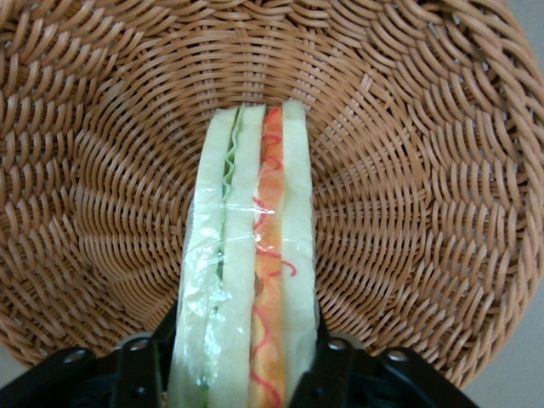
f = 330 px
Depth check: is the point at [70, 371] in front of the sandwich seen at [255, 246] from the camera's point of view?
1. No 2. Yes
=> 2
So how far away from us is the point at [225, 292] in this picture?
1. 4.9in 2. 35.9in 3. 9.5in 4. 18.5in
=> 1
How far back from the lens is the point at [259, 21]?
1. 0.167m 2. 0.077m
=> 1
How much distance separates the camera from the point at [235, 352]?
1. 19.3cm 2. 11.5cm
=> 2
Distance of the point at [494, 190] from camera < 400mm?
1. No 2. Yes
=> 2
